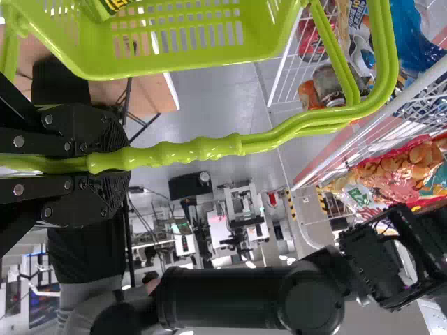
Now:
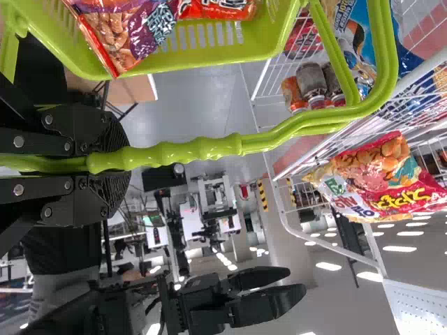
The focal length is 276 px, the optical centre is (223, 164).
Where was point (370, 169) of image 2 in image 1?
[397, 177]
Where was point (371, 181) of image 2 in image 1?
[399, 190]
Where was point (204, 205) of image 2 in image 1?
[231, 213]
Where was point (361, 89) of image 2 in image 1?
hidden
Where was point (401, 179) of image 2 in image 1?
[434, 188]
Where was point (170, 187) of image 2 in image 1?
[196, 195]
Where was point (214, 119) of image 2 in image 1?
[237, 127]
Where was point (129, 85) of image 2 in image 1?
[151, 96]
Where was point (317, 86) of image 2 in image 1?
[335, 89]
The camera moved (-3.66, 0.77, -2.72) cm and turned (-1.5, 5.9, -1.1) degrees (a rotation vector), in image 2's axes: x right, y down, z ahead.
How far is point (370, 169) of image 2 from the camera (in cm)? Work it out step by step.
Same point in image 1: (397, 177)
Lens distortion: small
Without the rotation = (397, 177) rotated by (1.5, -5.9, 1.1) degrees = (359, 172)
Shift in x = 359 − 370 = -11 px
Pixels from centre = 359 − 223 = 136 px
Depth = (focal length × move right − pixels from centre × move ahead) / shift = (276 × (-3.66) − 136 × (-2.72)) / (-11) = (-1010.16 − (-369.92)) / (-11) = -640.24 / (-11) = 58.2 cm
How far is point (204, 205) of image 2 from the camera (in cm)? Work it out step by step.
Same point in image 1: (231, 213)
Lens distortion: small
Without the rotation = (231, 213) rotated by (1.5, -5.9, 1.1) degrees = (202, 206)
Shift in x = 202 − 204 = -2 px, too small to triangulate
Estimated depth ≈ 432.1 cm
